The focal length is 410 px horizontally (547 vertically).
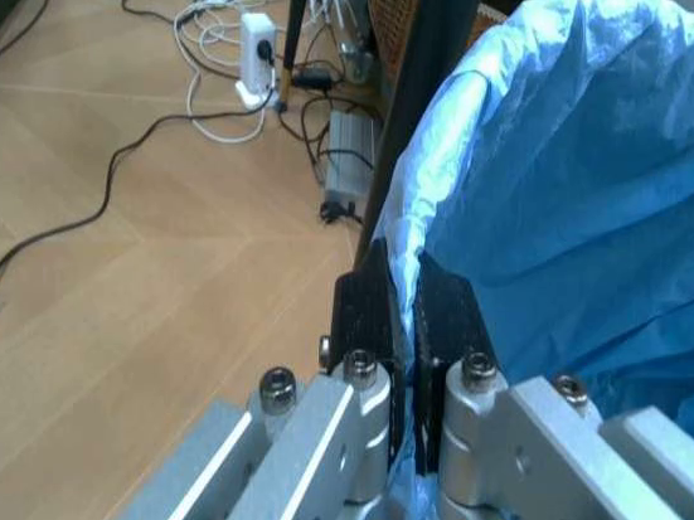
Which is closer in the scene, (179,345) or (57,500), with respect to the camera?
(57,500)

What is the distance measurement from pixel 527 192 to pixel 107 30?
52.35 inches

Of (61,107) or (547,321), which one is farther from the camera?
(61,107)

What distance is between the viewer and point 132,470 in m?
0.553

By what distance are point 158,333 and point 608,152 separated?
0.666 meters

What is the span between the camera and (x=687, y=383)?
192 millimetres

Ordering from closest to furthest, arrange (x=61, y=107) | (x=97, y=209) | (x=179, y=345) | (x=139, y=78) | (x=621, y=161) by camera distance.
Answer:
(x=621, y=161) < (x=179, y=345) < (x=97, y=209) < (x=61, y=107) < (x=139, y=78)

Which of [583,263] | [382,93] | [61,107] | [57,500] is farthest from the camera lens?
[382,93]

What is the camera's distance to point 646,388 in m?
0.205

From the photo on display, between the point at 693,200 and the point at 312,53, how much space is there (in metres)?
1.265

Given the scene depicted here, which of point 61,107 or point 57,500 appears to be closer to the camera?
point 57,500

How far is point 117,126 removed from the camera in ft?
3.106

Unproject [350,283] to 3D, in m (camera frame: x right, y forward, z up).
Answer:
(0.001, 0.109, -0.005)

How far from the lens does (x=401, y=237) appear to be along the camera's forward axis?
10.2 cm

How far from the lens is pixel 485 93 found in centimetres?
11.8

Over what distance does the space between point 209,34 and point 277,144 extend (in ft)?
1.526

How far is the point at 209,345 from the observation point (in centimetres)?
67.7

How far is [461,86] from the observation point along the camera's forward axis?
0.379ft

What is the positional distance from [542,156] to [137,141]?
3.117 ft

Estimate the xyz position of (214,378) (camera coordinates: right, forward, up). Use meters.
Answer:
(-0.206, 0.647, -0.139)

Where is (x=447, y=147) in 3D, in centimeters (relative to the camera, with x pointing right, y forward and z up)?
(2.7, 10.9, 2.3)

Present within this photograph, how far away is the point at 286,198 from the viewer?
2.995ft

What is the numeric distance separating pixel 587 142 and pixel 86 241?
818 millimetres
